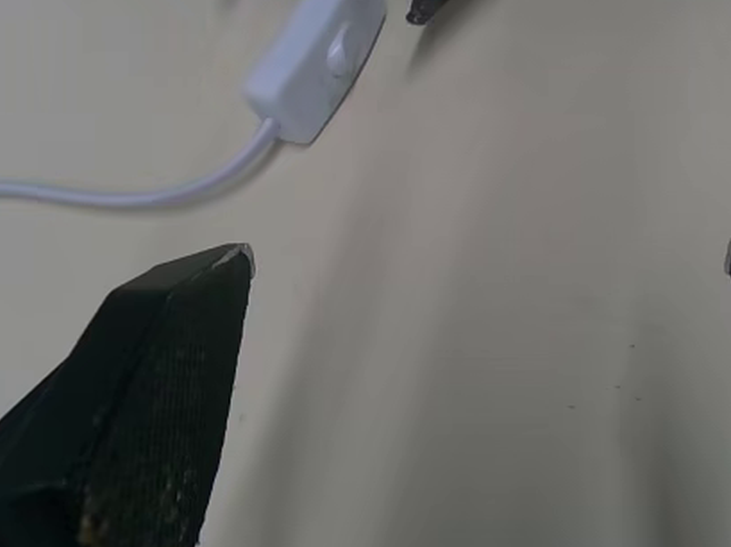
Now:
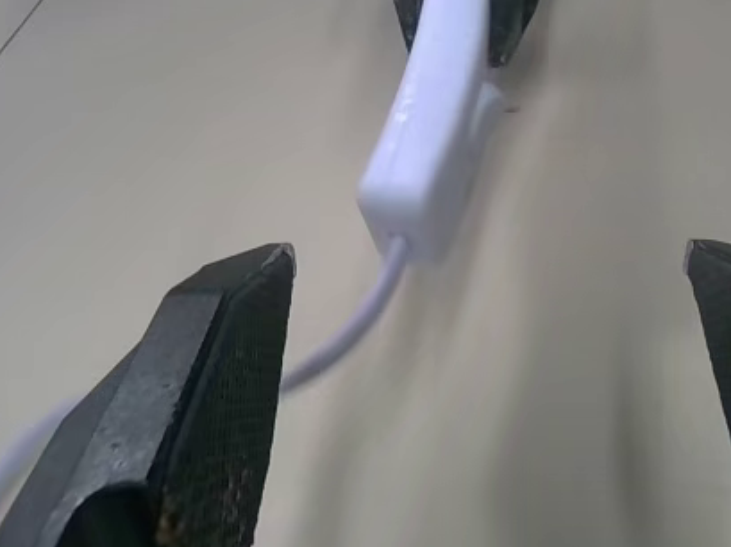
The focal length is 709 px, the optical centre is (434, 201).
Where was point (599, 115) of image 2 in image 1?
[536, 3]
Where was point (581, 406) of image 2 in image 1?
[479, 249]
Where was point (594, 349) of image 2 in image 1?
[497, 203]
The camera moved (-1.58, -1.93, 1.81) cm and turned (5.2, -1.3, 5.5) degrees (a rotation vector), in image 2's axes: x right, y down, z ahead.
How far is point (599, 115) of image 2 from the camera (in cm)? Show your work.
Match in image 1: (536, 3)
Lens distortion: small
With the camera's turn undone = (536, 3) rotated by (-5.2, 1.3, -5.5) degrees = (534, 61)
Shift in x = 534 - 599 = -65 px
Pixels from centre = 534 - 434 = 100 px
Depth = (focal length * move right - pixels from centre * move ahead) / shift = (709 * (-1.58) - 100 * 1.81) / (-65) = (-1120.22 - 181) / (-65) = -1301.22 / (-65) = 20.0 cm
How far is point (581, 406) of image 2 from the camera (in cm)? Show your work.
Match in image 1: (479, 249)
Lens distortion: small
With the camera's turn undone = (479, 249) rotated by (-5.2, 1.3, -5.5) degrees = (503, 309)
Shift in y = 309 - 406 = -97 px
Pixels from centre = 309 - 201 = 108 px
Depth = (focal length * move down - pixels from centre * move ahead) / shift = (709 * (-1.93) - 108 * 1.81) / (-97) = (-1368.37 - 195.48) / (-97) = -1563.85 / (-97) = 16.1 cm
